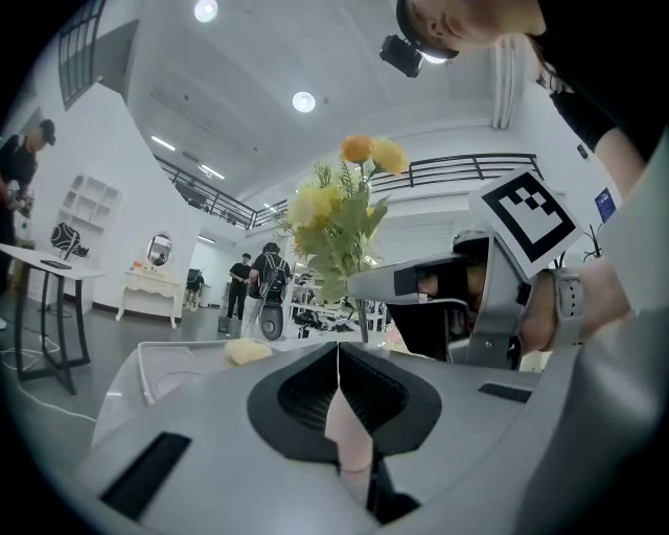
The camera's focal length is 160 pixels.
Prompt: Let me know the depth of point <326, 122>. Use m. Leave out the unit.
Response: 3.53

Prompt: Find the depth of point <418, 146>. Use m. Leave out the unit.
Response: 2.98

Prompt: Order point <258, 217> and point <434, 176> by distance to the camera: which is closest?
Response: point <434, 176>

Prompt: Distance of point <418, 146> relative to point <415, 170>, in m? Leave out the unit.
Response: 1.22

